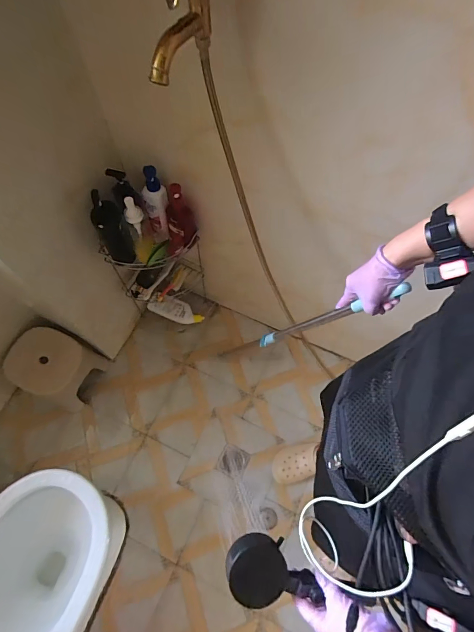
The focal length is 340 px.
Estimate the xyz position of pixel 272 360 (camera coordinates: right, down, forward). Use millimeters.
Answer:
(142, 177, 1362)

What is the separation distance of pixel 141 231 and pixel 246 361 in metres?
0.676

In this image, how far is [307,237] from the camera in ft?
2.792

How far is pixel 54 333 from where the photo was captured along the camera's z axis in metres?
1.218

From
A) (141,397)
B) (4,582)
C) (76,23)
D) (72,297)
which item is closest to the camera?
(76,23)

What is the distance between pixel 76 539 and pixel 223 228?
1010mm

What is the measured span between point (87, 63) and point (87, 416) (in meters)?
1.086

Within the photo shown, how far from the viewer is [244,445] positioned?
4.088 ft

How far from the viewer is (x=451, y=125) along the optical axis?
21.40 inches

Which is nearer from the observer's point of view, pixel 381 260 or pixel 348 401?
pixel 348 401

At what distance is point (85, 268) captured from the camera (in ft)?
3.758

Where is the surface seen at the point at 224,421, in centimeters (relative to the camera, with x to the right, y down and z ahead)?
(-4.7, 39.1, 127.3)

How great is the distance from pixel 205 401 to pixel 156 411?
18.9 centimetres

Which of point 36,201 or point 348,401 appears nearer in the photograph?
point 348,401

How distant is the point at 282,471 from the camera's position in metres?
1.163

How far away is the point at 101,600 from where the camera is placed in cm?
105.3

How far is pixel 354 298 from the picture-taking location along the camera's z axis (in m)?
0.585

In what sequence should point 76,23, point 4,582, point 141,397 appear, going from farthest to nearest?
point 141,397 > point 4,582 > point 76,23

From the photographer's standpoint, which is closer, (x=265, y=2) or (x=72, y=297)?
(x=265, y=2)

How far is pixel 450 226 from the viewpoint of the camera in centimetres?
42.5

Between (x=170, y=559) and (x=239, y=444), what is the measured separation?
414mm

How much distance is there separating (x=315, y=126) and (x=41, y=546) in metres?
1.235

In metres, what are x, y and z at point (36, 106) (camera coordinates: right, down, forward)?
(-0.443, -0.464, 0.756)
